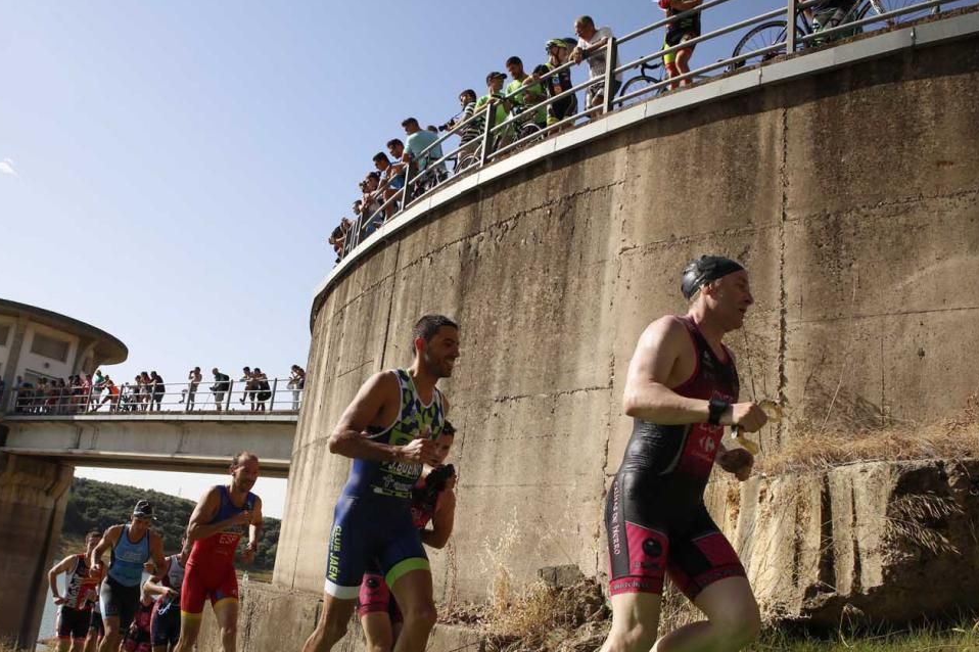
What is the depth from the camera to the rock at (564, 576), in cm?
707.0
